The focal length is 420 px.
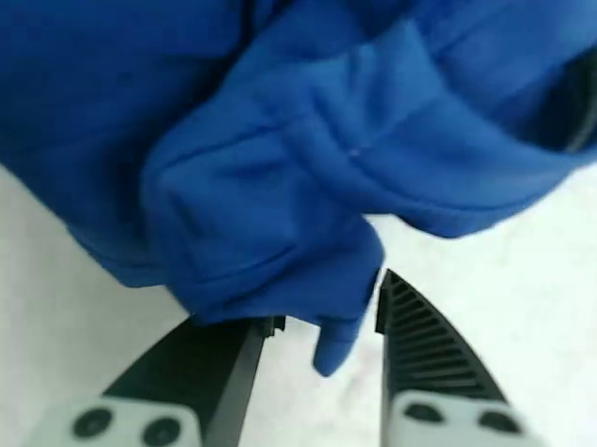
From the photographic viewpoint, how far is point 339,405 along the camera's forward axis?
0.513ft

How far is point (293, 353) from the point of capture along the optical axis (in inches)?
5.93

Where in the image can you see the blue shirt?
[280, 138]

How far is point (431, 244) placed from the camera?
135 mm

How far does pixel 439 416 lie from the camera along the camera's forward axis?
0.074 m

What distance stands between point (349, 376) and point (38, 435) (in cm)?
10.5

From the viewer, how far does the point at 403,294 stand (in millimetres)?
116

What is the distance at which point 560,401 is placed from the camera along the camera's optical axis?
150mm

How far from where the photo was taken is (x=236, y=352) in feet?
0.317

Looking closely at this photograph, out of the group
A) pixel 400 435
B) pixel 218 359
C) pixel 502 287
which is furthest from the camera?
pixel 502 287

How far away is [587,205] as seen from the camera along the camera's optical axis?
0.127m

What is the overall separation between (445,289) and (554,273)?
34 mm

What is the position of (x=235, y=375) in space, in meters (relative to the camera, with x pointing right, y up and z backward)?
(-0.014, -0.033, -0.093)

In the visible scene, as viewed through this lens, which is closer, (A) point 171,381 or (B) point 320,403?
(A) point 171,381

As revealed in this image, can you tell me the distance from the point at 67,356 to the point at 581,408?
0.613 feet

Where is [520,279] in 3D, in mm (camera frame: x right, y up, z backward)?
(72, -18, -136)

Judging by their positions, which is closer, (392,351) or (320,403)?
(392,351)

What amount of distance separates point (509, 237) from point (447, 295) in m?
0.027
